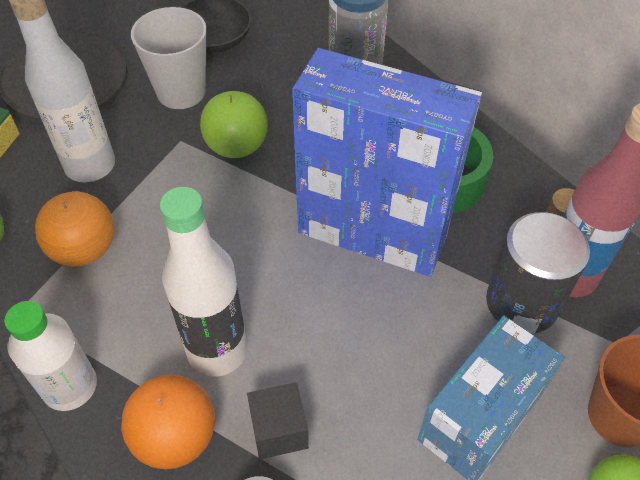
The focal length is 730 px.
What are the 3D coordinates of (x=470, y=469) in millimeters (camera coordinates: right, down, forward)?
(129, 196, 624)

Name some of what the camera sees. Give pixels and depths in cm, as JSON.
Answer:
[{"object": "bottle", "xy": [49, 356], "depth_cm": 60.6}]

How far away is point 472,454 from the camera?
0.601 metres

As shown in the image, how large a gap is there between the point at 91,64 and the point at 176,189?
0.474 meters

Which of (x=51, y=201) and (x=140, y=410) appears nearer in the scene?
(x=140, y=410)

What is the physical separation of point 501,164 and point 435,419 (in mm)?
365

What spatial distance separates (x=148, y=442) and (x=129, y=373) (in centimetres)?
11.8

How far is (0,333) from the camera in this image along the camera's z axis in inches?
28.64

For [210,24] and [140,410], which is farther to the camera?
[210,24]

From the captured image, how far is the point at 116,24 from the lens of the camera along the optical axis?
100.4 centimetres

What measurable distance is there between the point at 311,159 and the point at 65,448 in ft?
1.138

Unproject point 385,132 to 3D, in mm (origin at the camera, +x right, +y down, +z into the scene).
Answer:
(56, -92, 624)

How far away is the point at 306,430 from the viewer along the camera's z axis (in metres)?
0.623

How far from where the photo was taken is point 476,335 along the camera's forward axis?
0.727m

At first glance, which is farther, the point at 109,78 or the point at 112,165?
the point at 109,78

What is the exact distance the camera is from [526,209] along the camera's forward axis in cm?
81.9

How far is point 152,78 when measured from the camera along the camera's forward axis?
2.860ft

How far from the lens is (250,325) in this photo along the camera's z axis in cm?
73.3
